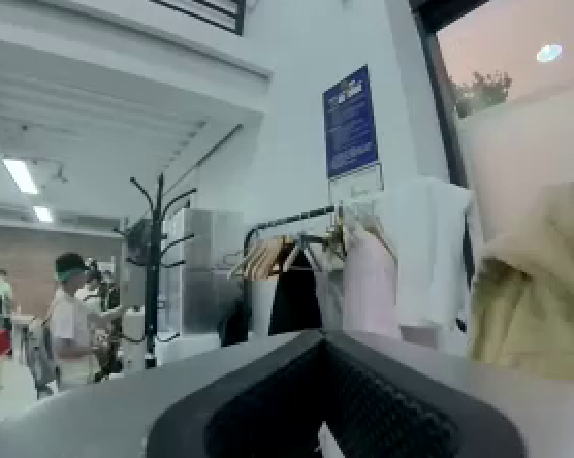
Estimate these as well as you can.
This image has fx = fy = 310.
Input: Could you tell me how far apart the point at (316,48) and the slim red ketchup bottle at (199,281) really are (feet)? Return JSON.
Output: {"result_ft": null}
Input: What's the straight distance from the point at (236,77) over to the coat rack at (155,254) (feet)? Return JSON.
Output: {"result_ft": 4.1}
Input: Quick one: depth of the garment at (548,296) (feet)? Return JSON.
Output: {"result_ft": 0.8}
